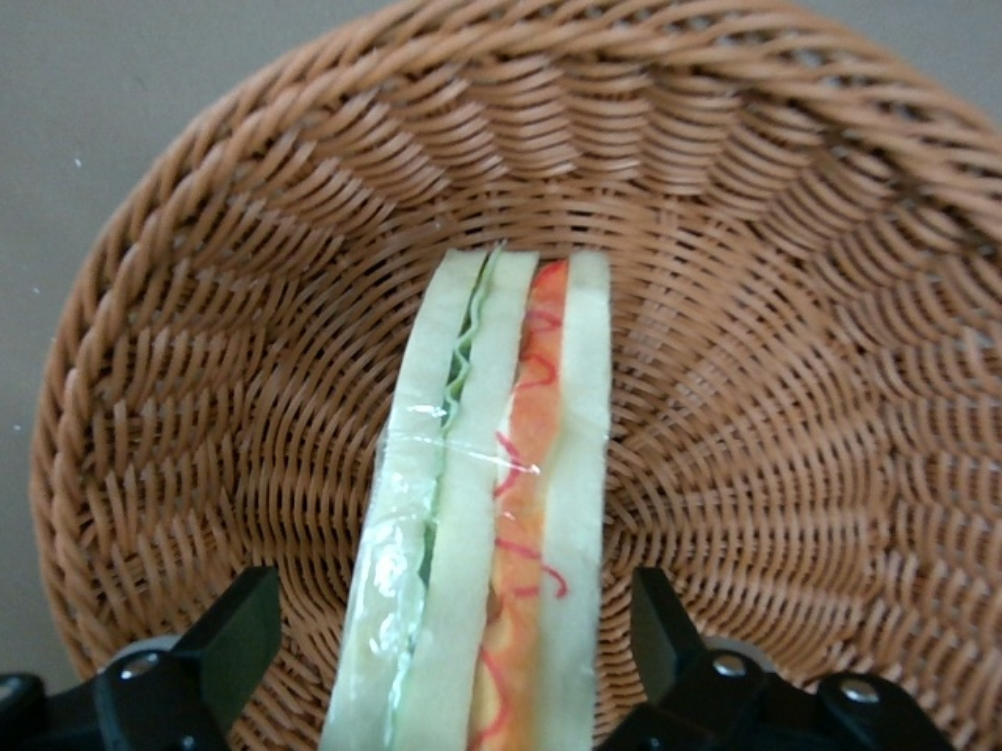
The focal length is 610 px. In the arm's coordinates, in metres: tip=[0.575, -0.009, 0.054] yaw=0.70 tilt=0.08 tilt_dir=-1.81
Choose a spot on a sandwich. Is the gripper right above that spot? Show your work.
Sandwich: at (482, 517)
Spot straight below the gripper: (460, 578)
Offset right in the picture ~ 0.010 m
Offset up in the picture ~ 0.033 m
Picture right, in the arm's axes = (cos(yaw), sin(yaw)) = (cos(0.70), sin(0.70)) = (0.765, 0.644)
Picture up, in the arm's axes = (-sin(yaw), cos(yaw)) = (-0.644, 0.765)
Move = offset right * picture right + offset up * picture up = 0.010 * (0.765, 0.644) + 0.033 * (-0.644, 0.765) = (-0.014, 0.032) m
Target = tip + move = (0.575, -0.009) + (-0.014, 0.032) = (0.561, 0.023) m
Length of the move = sqrt((-0.014)**2 + 0.032**2) = 0.035 m
Lined up (within 0.02 m)? 0.035 >= 0.02, so no
